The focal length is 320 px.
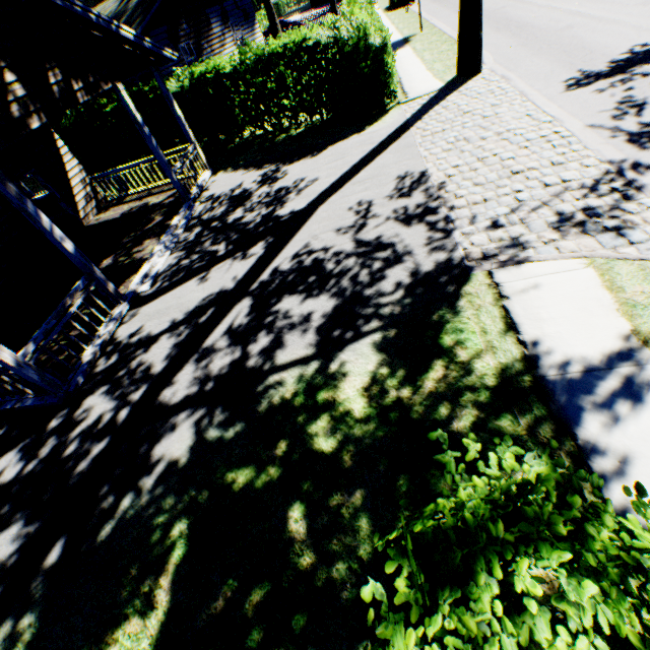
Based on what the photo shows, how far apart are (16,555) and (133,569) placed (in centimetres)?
202

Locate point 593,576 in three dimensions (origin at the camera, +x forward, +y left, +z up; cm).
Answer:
(152, -125, -117)

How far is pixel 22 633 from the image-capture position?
3.81m

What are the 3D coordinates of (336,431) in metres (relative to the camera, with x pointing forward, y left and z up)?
(4.39, -0.16, -1.43)

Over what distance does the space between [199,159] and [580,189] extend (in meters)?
12.1

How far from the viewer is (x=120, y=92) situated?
29.1 ft

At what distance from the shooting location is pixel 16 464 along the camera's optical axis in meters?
5.60

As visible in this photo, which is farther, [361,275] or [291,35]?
[291,35]

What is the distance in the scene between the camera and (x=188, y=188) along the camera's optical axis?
1138 centimetres

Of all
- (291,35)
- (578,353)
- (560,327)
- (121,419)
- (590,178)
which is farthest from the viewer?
(291,35)

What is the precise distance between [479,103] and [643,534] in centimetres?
1227

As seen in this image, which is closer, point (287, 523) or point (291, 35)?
point (287, 523)

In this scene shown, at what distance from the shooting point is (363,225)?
7520 mm

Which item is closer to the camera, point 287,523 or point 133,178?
point 287,523

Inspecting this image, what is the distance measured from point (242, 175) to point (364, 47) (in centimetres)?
601

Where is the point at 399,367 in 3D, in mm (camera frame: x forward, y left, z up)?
(4773, -1096, -619)

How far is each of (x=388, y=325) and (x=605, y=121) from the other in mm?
7571

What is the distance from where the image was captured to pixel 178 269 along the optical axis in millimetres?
8586

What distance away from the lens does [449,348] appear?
4746 millimetres

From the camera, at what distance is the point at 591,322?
429cm

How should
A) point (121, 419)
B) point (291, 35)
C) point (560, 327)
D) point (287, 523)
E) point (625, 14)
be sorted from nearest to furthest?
point (287, 523), point (560, 327), point (121, 419), point (291, 35), point (625, 14)

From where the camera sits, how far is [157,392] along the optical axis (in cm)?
580

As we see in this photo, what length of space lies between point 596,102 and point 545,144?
2.44 metres
